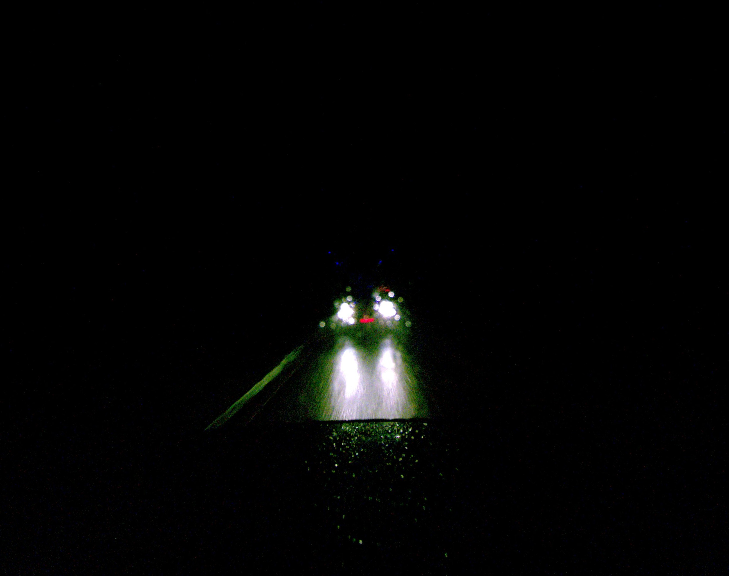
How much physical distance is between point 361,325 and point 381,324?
108cm

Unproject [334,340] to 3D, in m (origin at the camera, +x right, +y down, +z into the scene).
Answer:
(-1.05, 1.69, 8.66)

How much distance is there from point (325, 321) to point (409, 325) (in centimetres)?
434

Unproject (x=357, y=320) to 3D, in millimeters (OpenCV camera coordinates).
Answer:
(-304, 1090, 9303)

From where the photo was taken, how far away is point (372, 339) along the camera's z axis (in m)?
8.72

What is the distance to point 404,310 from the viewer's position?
1940cm

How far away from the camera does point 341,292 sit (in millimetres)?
65698

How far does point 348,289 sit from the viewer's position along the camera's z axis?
7898cm

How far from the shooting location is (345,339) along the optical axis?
8932 millimetres

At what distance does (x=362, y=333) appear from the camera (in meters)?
9.84

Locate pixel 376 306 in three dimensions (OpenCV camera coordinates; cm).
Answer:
(44, 63, 1054)

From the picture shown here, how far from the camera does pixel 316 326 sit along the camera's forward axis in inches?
466

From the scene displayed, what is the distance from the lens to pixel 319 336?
9.33 m

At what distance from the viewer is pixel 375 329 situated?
9.48m
